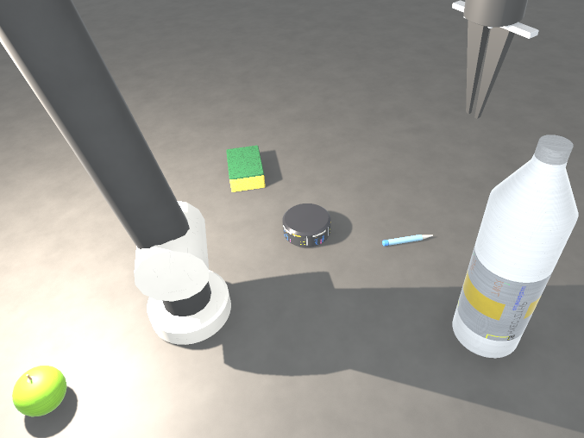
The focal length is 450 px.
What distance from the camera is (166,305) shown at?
0.640m

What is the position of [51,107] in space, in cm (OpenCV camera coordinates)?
(-22.6, -10.5, 42.0)

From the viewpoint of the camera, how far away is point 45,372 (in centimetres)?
57.1

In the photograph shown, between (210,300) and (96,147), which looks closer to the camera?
(96,147)

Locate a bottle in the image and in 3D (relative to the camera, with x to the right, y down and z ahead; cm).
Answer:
(516,251), at (23.9, 3.4, 48.2)

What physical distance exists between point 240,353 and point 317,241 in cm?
23.5

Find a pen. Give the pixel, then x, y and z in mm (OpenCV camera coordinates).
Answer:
(405,240), at (193, 36, 771)

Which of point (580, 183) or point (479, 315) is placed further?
point (580, 183)

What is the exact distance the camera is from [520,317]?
551mm

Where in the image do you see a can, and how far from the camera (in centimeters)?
[306, 225], 77.2 centimeters

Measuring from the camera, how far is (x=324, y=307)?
68.6cm

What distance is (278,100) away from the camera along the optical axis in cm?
119.6

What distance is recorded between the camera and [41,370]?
57.3 cm

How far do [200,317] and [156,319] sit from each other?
0.206 feet

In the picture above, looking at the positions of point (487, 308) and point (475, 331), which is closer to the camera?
point (487, 308)

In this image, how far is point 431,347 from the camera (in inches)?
24.64

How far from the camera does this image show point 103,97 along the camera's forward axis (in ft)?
1.409

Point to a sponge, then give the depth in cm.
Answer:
(245, 168), 90.3 cm

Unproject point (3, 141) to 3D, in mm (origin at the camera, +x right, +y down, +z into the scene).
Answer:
(-714, -191, 1109)

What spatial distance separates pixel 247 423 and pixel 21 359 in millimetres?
343

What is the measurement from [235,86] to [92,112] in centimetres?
89.0
